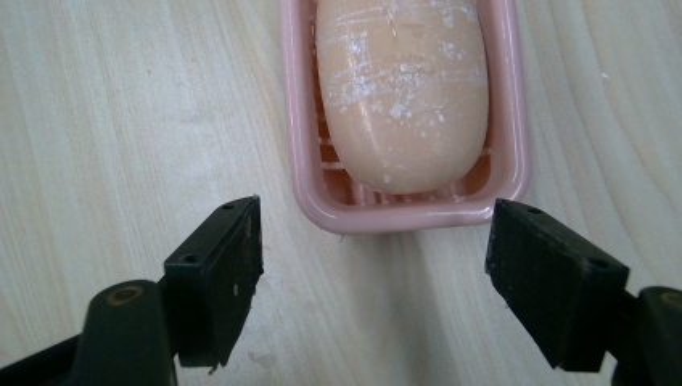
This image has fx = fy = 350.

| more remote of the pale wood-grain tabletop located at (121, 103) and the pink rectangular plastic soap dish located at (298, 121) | pale wood-grain tabletop |
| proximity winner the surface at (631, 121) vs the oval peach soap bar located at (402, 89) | oval peach soap bar located at (402, 89) |
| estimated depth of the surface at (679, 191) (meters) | 0.151 |
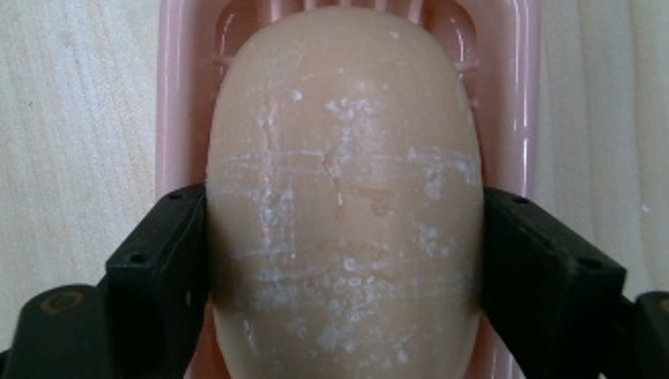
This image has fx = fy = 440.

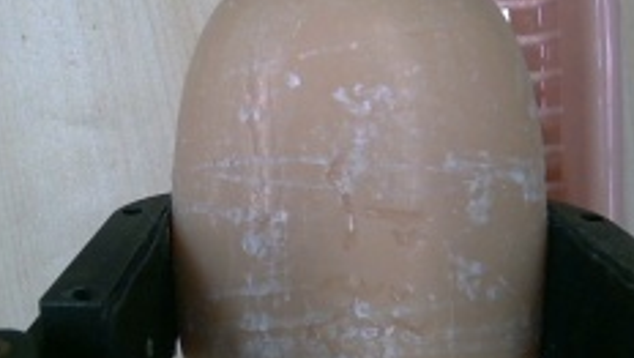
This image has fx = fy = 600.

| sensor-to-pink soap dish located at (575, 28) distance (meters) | 0.146 |
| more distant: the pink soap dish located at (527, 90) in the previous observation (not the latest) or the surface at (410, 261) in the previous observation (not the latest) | pink soap dish located at (527, 90) in the previous observation (not the latest) |
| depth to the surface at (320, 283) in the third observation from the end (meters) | 0.156 |
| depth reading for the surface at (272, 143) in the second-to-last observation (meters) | 0.073 |
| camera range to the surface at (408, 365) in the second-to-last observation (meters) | 0.075 |
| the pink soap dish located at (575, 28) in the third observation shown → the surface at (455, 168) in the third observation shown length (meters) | 0.092 |
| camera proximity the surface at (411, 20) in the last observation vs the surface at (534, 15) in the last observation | surface at (411, 20) in the last observation |
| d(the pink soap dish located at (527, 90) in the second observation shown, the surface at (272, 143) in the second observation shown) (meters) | 0.062 |
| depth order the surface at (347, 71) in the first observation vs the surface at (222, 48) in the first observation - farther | surface at (222, 48) in the first observation |
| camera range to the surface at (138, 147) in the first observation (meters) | 0.163 |
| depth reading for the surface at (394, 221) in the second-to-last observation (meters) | 0.073 |
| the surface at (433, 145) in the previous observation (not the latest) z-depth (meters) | 0.075 |
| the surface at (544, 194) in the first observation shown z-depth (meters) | 0.154 |
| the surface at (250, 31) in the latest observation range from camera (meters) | 0.077 |
